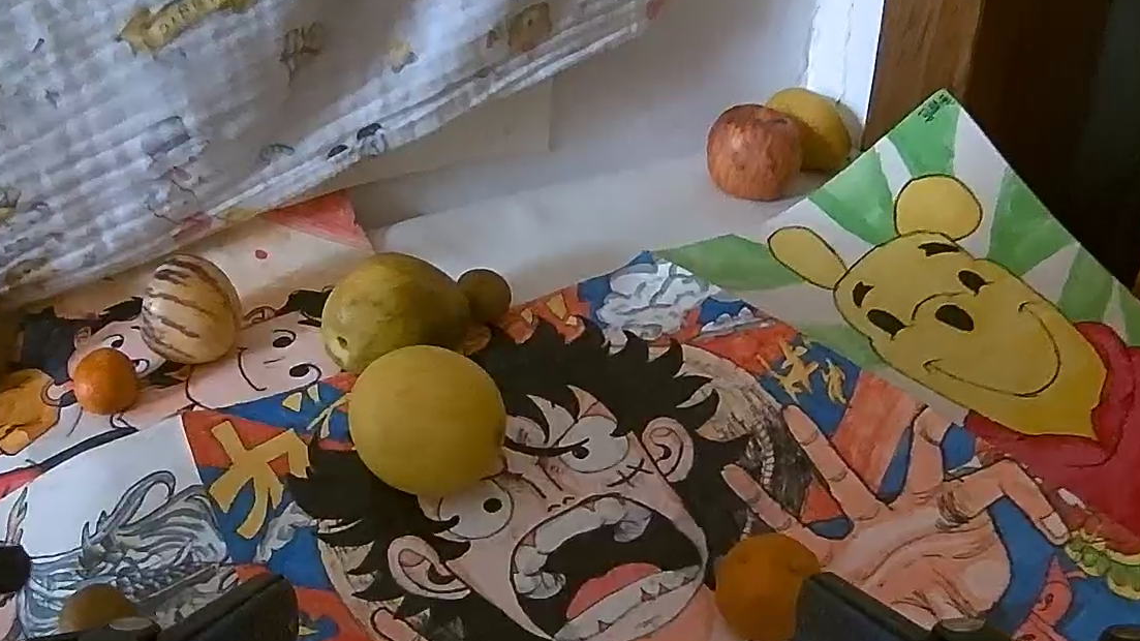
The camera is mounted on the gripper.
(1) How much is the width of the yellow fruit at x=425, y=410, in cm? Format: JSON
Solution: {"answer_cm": 6.0}
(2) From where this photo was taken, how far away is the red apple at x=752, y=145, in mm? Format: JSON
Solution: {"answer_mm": 459}
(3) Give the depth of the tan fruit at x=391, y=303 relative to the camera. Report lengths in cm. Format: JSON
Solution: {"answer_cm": 32.1}
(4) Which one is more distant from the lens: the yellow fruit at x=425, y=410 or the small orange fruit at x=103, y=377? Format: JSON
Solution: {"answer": "small orange fruit"}
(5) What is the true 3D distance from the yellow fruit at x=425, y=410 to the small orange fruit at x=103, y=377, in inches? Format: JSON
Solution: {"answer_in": 6.7}
